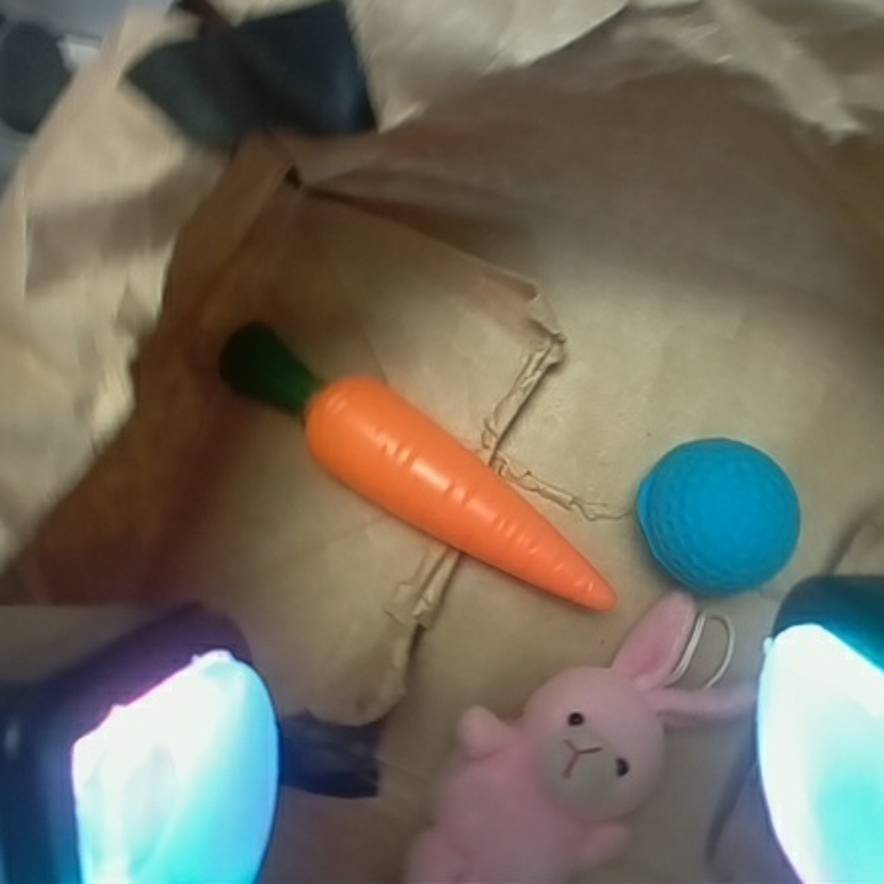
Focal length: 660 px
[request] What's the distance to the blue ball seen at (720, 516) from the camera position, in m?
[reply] Around 0.163 m.
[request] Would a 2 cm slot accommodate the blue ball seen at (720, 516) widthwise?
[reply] No
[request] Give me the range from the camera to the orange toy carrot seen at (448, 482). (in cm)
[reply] It's roughly 17.2 cm from the lens.
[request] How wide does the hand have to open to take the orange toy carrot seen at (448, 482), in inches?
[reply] I'd say 1.0 in.
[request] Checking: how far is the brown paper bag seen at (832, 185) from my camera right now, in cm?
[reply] Somewhere near 14.9 cm.
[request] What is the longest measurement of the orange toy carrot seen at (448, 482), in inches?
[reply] It measures roughly 5.0 in.
